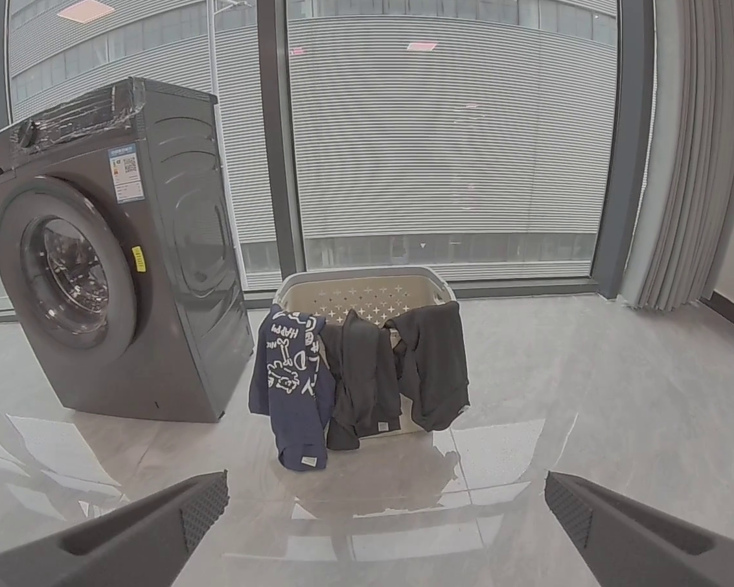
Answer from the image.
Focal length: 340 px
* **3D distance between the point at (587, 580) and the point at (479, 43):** 168cm.
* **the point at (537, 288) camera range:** 148cm.
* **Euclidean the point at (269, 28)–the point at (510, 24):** 94cm.
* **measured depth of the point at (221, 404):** 87cm.
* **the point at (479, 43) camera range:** 112cm.
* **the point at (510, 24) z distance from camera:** 108cm.
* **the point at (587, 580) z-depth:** 41cm.
